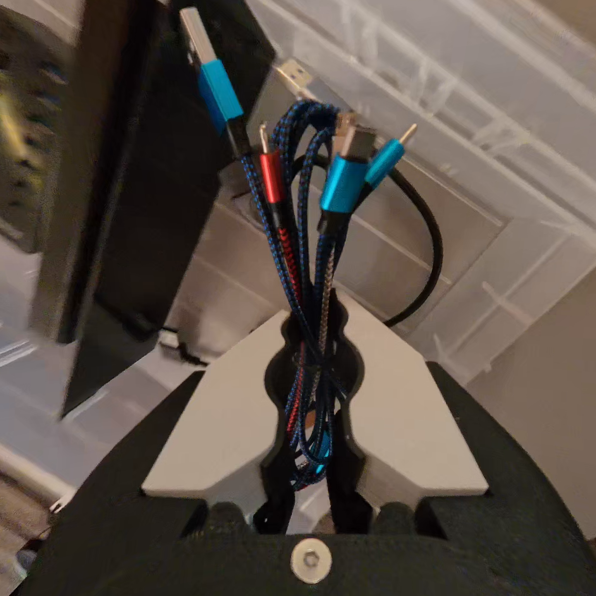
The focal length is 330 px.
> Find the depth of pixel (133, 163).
approx. 4.7 inches
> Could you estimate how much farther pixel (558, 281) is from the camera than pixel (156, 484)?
approx. 2.2 inches
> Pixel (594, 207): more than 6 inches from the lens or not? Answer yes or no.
no
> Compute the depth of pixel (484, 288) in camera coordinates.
approx. 5.7 inches
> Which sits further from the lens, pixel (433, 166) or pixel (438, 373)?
pixel (433, 166)
